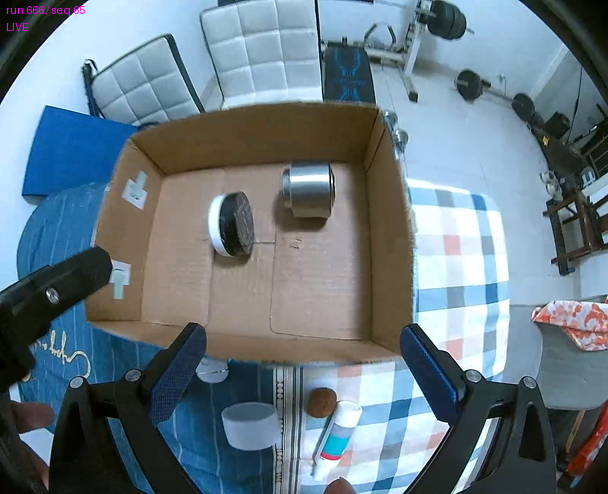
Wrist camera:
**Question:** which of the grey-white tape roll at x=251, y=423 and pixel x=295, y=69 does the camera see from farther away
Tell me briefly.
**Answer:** Pixel x=295, y=69, it's more distant.

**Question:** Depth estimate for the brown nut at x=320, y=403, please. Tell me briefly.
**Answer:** It's about 23.9 cm away.

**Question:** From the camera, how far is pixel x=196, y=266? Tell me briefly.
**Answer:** Roughly 29.6 cm from the viewpoint.

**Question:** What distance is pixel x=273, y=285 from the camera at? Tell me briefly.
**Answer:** Looks like 28.5 cm.

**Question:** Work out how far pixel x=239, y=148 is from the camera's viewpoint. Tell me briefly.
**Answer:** Maybe 28.9 cm.

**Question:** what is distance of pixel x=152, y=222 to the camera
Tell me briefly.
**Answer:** Its depth is about 31.2 cm.

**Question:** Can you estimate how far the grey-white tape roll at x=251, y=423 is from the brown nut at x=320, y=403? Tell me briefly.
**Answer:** I'd say 8.5 cm.

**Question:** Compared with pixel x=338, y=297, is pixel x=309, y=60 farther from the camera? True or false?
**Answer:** true

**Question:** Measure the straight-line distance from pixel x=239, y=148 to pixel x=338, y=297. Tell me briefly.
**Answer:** I'd say 23.7 cm.

